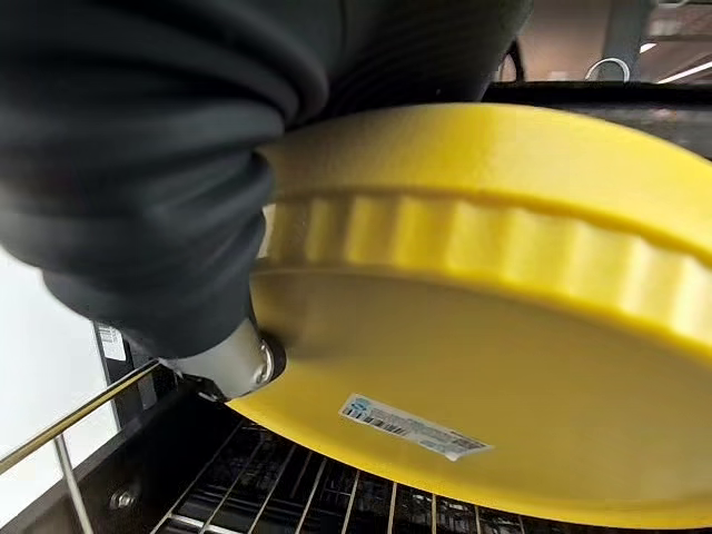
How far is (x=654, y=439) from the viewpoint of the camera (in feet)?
0.409

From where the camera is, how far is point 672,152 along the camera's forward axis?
65 millimetres

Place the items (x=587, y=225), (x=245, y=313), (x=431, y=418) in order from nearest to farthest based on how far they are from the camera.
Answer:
1. (x=587, y=225)
2. (x=245, y=313)
3. (x=431, y=418)

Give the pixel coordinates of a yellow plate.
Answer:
[501,323]

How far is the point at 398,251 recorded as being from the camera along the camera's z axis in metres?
0.070

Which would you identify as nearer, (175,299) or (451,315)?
(175,299)

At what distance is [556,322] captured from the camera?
0.309 feet

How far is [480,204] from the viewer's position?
6.6 centimetres

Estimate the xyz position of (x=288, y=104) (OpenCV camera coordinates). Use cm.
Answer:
(-0.9, -3.1, 6.0)

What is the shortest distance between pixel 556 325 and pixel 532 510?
144mm

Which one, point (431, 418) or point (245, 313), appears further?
point (431, 418)

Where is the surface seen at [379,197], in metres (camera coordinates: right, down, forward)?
(0.008, -0.017, 0.071)

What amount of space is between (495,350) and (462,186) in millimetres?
67

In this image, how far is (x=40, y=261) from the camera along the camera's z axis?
0.194ft

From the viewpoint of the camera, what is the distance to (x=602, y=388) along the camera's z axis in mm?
110

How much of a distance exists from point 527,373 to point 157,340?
0.112m

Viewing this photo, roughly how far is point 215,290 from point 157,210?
21 mm

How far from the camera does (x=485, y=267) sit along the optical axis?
0.066 meters
